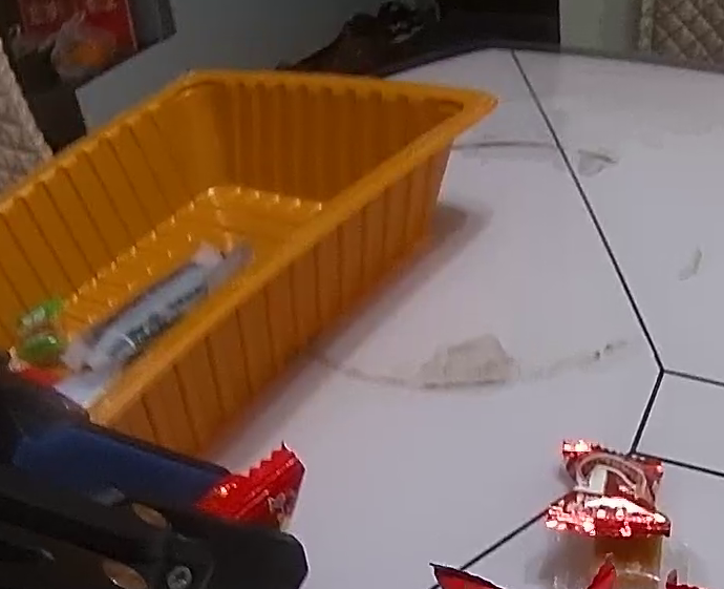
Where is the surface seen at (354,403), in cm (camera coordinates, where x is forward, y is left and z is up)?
(29.8, 0.3, -4.1)

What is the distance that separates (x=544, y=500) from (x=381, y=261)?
0.14 meters

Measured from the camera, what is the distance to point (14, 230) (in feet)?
1.26

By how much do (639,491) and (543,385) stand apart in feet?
0.25

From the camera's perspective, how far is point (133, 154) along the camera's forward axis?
1.418 ft

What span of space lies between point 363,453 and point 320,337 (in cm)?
7.3

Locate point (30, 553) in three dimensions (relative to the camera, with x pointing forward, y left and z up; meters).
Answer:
(0.092, 0.045, -0.031)

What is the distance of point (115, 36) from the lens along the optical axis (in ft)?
7.10

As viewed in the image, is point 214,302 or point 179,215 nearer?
point 214,302

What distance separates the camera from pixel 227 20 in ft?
7.85

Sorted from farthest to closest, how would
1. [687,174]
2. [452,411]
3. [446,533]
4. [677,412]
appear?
[687,174], [452,411], [677,412], [446,533]

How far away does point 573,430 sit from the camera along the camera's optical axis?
26.5cm

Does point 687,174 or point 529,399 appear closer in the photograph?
point 529,399

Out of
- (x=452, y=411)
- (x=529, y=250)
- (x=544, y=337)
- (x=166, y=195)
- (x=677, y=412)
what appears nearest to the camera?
(x=677, y=412)

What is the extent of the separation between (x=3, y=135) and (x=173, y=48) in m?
1.47

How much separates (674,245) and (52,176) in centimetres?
31.6

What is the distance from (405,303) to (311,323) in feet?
0.16

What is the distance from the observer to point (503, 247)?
367mm

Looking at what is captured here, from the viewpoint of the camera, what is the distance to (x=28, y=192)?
0.39 m

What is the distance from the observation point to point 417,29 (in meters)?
3.01

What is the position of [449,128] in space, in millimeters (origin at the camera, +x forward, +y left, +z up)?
(327, -34, 71)

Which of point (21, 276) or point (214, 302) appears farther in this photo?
point (21, 276)

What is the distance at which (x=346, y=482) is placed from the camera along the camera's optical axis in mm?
266
